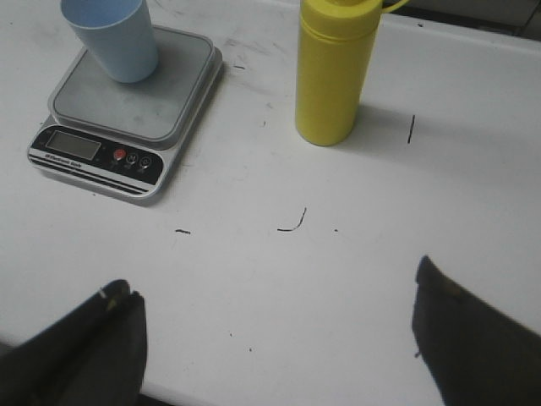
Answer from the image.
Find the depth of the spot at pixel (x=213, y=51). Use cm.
46.0
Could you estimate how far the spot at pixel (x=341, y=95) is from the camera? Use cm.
37.6
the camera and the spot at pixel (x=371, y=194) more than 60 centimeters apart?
No.
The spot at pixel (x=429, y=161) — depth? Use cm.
43.3
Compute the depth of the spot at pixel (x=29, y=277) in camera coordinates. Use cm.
38.8
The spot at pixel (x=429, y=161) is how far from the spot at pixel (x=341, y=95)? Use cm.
12.8
